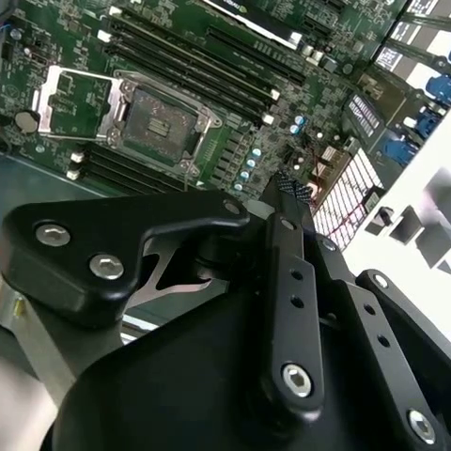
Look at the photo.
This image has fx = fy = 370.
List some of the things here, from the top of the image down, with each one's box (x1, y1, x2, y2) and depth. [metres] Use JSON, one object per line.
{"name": "black memory slot", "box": [303, 15, 333, 39], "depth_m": 0.294}
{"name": "black memory slot", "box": [113, 18, 274, 106], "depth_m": 0.304}
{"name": "black memory slot", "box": [208, 26, 305, 85], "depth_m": 0.315}
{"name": "black memory slot", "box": [119, 33, 272, 112], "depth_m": 0.315}
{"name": "blue connector", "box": [414, 110, 441, 139], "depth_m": 0.220}
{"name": "blue connector", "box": [382, 138, 418, 167], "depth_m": 0.223}
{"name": "black memory slot", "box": [89, 146, 184, 192], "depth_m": 0.367}

